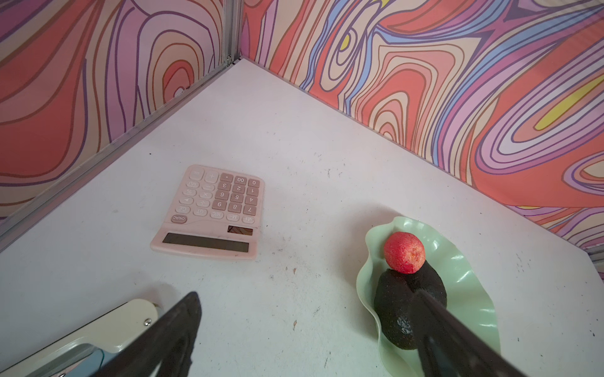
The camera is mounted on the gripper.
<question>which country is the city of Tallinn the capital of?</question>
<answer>Tallinn is the capital of Estonia.</answer>
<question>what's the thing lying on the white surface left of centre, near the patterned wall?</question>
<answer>A pink calculator</answer>
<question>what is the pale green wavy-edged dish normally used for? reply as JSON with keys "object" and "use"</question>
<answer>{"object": "pale green dish", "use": "holding or serving food"}</answer>
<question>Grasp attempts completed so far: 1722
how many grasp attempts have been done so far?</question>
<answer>1722 grasp attempts have been completed so far.</answer>
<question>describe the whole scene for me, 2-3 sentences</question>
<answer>A white surface is backed by walls with a swirly, multicoloured pattern. A pink calculator lies left of centre, and a green wavy-edged dish on the right holds a round red item and dark, rounded items. Part of a cream-coloured object shows at the bottom left, and dark gripper fingers poke in along the bottom edge.</answer>
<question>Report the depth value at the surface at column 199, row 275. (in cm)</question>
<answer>27.2 cm</answer>
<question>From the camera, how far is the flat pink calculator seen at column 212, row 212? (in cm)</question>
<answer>29.3 cm</answer>
